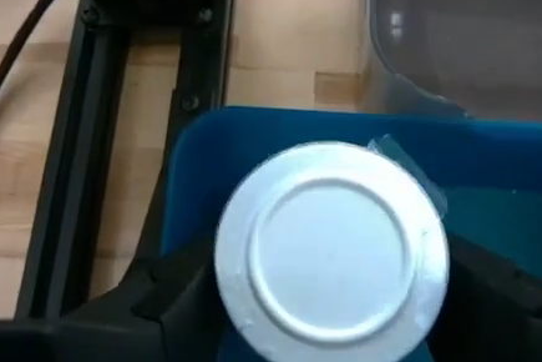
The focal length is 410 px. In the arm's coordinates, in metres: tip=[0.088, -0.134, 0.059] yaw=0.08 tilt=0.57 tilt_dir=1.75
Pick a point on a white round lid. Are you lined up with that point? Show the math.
White round lid: pixel (332, 257)
Where the gripper would land: (318, 232)
Offset right in the picture ≈ 0.002 m
Offset up in the picture ≈ -0.006 m
Picture right, in the arm's axes = (cos(yaw), sin(yaw)) = (cos(0.08), sin(0.08)) = (0.997, 0.080)
Picture up, in the arm's axes = (-sin(yaw), cos(yaw)) = (-0.080, 0.997)
Move = offset right · picture right + offset up · picture up = 0.002 · (0.997, 0.080) + (-0.006) · (-0.080, 0.997) = (0.002, -0.006) m
Goal = tip + move = (0.088, -0.134) + (0.002, -0.006) = (0.090, -0.140) m
Length of the move = √(0.002² + (-0.006)²) = 0.006 m
Lined up (within 0.02 m)? 0.006 < 0.02, so yes
